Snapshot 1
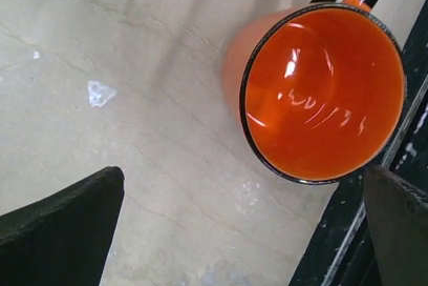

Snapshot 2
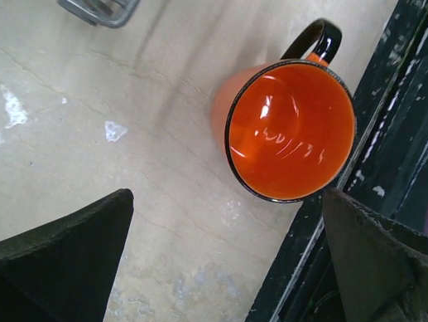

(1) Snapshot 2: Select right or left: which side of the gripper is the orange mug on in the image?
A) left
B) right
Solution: B
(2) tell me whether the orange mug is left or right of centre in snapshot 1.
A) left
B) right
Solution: B
